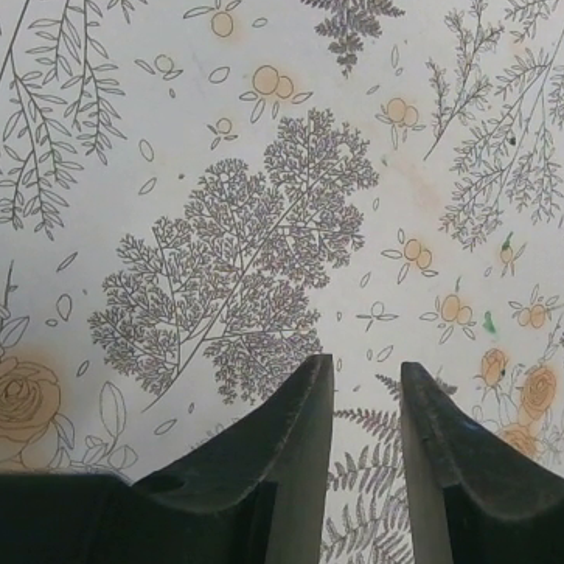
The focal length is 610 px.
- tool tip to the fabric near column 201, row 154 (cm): 11.6
